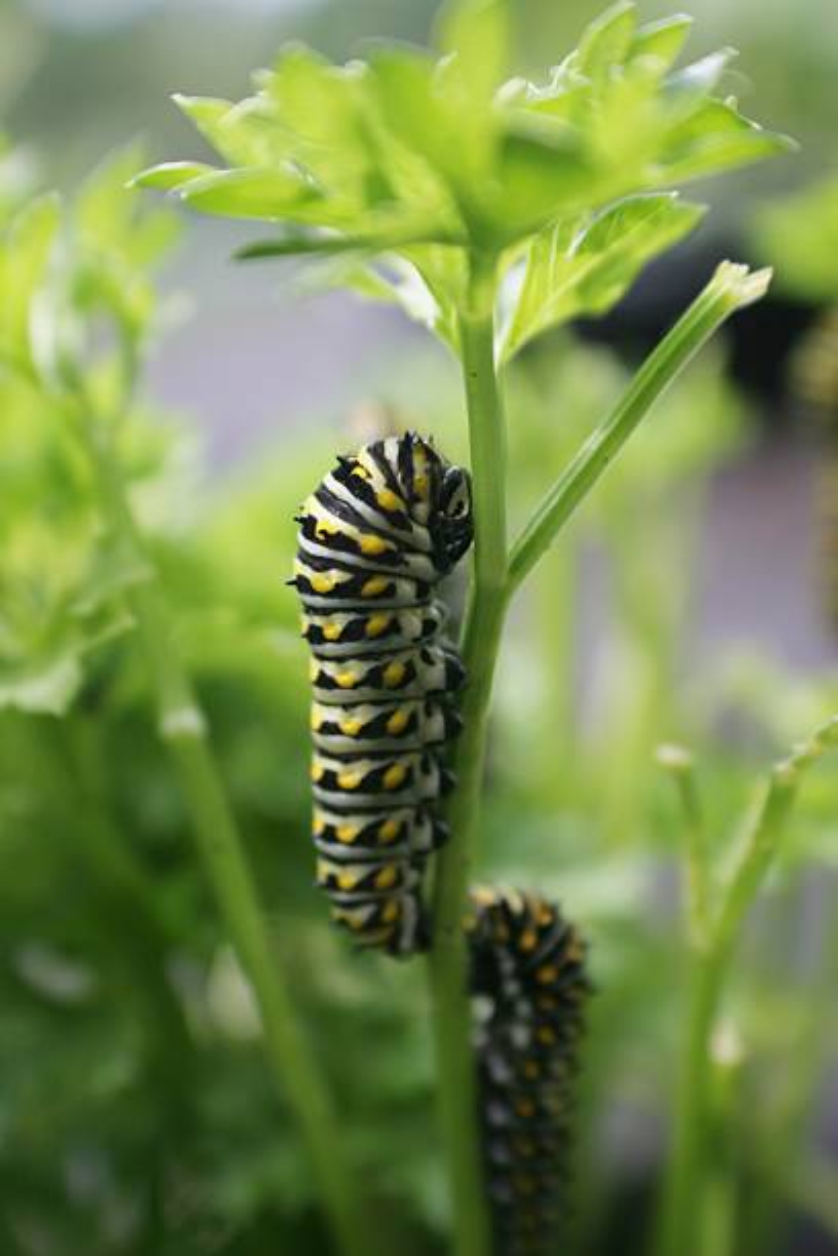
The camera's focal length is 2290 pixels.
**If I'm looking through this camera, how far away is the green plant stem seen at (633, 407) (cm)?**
15.9cm

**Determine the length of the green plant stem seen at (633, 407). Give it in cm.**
2.8cm

